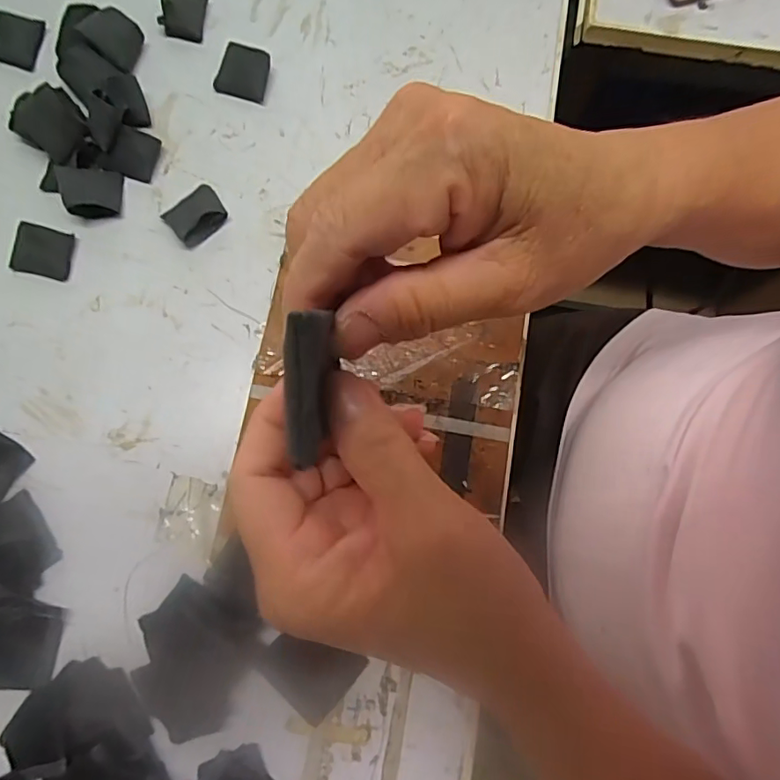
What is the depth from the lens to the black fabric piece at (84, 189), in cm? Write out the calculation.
Edge pixels: (58, 191), (123, 191)
Actual size parallel to the image plane: about 4.8 cm
Size in the image = 123 - 58 = 65 px
Focal length: about 530 px
Distance from the camera = focal length * actual size / size in the image = 530 * 4.8 / 65 = 39.1 cm
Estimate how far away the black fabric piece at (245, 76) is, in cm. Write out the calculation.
Edge pixels: (220, 65), (268, 79)
Actual size parallel to the image plane: about 3.9 cm
Size in the image = sqrt((268 - 220)^2 + (79 - 65)^2) = 50 px
Distance from the camera = focal length * actual size / size in the image = 530 * 3.9 / 50 = 41.3 cm
